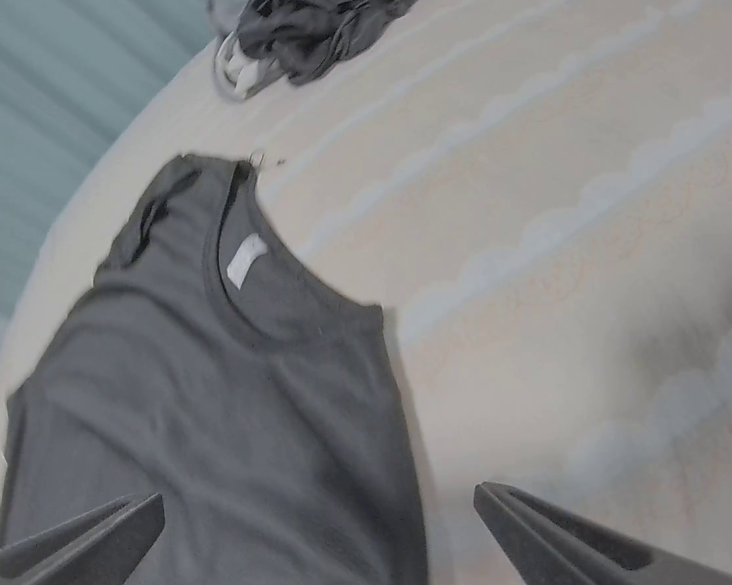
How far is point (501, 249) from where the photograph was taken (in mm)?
135

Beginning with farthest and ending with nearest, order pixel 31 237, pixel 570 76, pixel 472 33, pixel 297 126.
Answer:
pixel 31 237, pixel 297 126, pixel 472 33, pixel 570 76

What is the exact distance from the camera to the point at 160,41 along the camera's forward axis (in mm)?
1066

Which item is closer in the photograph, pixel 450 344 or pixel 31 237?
pixel 450 344

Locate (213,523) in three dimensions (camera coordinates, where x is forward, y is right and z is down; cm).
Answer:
(12.9, -7.0, 10.9)

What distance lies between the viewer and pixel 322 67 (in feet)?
0.948

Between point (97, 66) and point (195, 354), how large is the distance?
5.343 ft

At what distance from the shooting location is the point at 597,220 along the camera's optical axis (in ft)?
0.397

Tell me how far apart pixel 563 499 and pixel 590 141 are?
144mm

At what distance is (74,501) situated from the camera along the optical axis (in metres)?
0.192

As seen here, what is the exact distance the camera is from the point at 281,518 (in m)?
0.117

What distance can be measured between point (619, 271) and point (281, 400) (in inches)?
5.72

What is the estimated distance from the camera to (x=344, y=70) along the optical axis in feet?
0.915

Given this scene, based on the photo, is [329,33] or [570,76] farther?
[329,33]

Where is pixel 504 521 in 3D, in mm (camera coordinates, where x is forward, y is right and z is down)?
(72, 37, 55)

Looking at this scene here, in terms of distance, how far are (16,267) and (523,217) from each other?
8.480 ft

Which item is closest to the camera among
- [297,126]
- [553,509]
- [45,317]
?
[553,509]

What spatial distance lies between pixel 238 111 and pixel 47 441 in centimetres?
44.9

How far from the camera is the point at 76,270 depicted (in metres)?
0.461

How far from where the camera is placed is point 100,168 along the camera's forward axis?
885mm

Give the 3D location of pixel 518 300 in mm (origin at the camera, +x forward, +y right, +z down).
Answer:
(122, 56, 2)

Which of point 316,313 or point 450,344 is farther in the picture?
point 316,313

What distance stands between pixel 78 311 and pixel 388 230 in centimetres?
42.2
